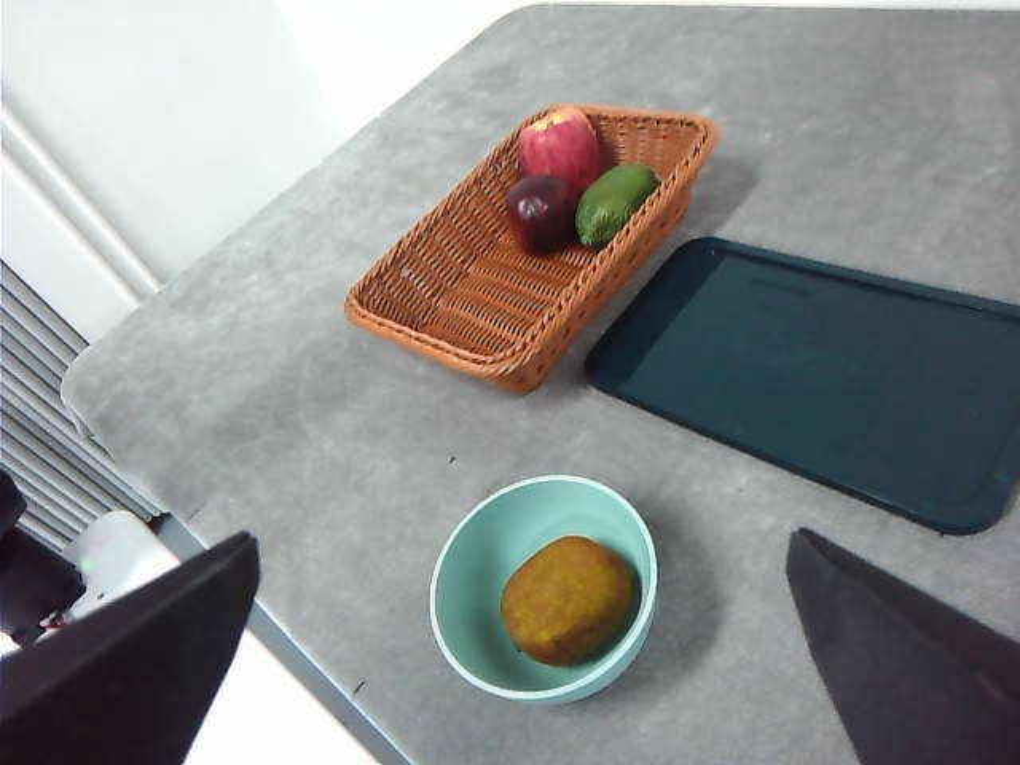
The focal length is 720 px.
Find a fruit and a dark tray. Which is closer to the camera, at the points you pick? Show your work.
Fruit: pixel (571, 600), depth: about 36.3 cm
Dark tray: pixel (827, 373), depth: about 45.2 cm
Comparison: 36.3 < 45.2
Answer: fruit
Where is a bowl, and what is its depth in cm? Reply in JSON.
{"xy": [472, 635], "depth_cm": 37.9}
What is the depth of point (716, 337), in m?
0.500
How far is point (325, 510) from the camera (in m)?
0.511
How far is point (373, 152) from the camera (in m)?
0.855
